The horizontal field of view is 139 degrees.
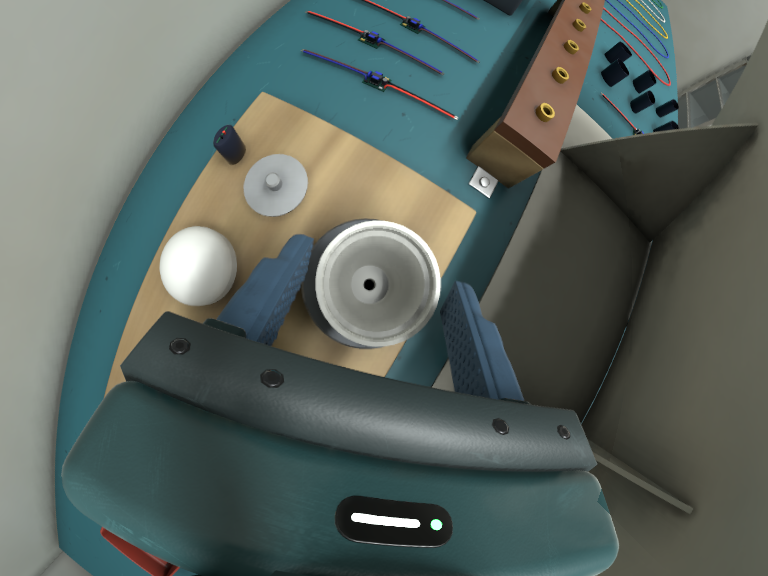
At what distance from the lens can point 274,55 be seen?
24.1 centimetres

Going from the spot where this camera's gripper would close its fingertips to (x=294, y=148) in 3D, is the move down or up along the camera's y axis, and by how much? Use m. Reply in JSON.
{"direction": "up", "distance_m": 0.108}

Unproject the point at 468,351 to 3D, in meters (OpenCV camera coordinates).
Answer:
(0.031, 0.024, 0.113)

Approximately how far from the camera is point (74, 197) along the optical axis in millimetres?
162

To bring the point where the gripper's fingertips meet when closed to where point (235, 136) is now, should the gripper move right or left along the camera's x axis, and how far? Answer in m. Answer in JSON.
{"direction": "left", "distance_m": 0.108}

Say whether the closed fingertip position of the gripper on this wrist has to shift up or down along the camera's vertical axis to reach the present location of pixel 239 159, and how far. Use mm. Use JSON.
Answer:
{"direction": "up", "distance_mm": 98}

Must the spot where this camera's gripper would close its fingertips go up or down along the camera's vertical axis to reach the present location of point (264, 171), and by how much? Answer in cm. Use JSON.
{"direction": "up", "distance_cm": 8.7}

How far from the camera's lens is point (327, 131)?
0.237m

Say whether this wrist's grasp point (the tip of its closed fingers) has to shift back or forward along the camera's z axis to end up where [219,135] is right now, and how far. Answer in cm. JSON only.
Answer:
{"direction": "forward", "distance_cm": 3.6}

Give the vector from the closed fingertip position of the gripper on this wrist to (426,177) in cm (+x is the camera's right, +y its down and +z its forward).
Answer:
(3.9, -9.0, 10.8)

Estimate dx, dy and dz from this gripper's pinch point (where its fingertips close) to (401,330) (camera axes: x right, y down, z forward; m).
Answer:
(0.011, 0.027, 0.005)

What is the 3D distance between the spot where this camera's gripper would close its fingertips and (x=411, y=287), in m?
0.025

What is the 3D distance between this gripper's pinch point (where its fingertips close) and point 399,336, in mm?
30

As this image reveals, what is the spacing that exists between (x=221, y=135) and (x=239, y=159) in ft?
0.122

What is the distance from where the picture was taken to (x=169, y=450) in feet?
0.119

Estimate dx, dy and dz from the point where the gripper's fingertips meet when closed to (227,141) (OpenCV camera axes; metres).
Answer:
(-0.111, -0.100, 0.038)

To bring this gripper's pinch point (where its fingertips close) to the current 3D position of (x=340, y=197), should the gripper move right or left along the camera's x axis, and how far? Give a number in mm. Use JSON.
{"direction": "left", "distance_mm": 32}

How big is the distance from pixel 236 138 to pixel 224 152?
0.014 meters

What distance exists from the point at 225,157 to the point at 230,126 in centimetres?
2.7

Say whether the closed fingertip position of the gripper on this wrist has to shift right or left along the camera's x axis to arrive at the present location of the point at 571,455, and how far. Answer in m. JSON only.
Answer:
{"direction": "right", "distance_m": 0.047}
